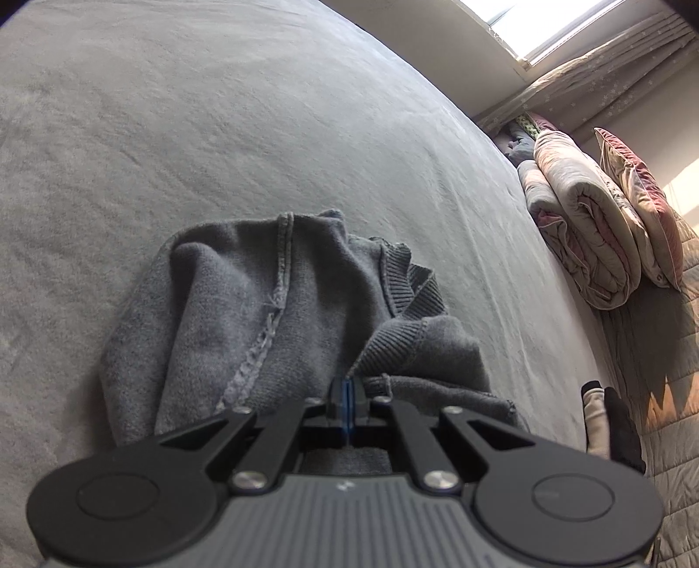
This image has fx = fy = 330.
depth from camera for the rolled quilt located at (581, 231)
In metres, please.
0.760 m
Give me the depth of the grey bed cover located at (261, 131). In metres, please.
0.228 m
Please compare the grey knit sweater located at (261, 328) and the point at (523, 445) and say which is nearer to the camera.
the point at (523, 445)
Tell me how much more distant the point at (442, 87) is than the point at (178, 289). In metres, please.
1.589 m
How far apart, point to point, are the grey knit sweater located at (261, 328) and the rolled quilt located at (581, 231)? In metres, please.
0.991 m
